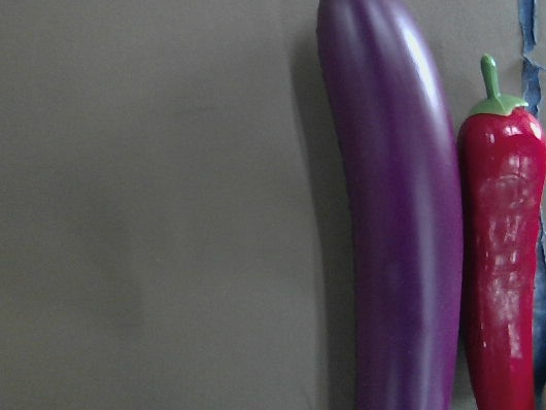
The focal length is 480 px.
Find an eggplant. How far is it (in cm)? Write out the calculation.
Pixel: (383, 82)
Edge pixels: (348, 195), (459, 184)
Size in pixels = √((459 − 348)² + (195 − 184)²) = 112 px
True size ≈ 4.0 cm
Depth = focal length × true size / size in pixels = 480 × 4.0 / 112 = 17.1 cm
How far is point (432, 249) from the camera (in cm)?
16.9
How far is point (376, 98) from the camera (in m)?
0.163
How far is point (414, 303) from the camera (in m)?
0.170
